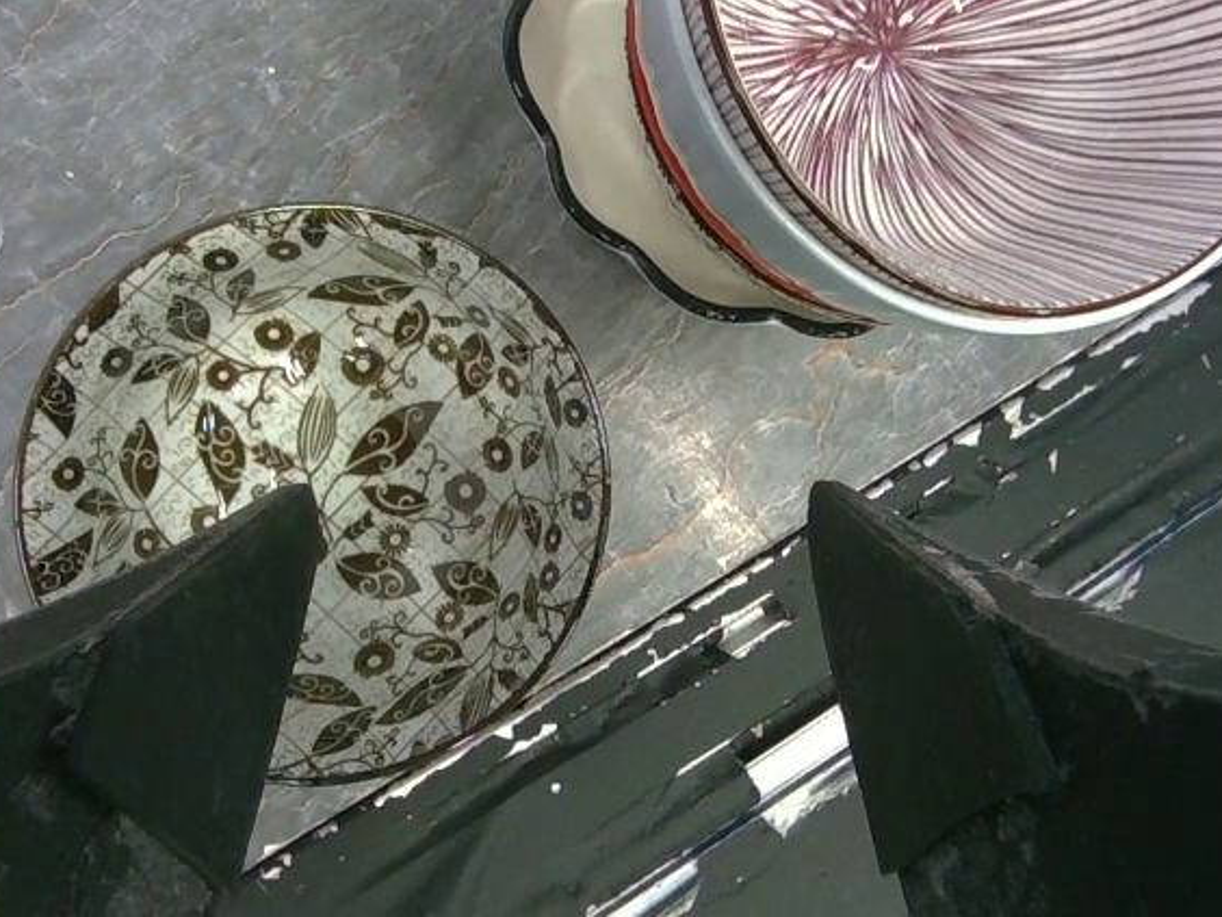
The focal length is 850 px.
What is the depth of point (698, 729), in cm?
23.6
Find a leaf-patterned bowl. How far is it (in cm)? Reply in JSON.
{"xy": [339, 347], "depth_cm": 20.9}
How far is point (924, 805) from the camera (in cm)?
9.9
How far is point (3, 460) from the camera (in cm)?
21.2
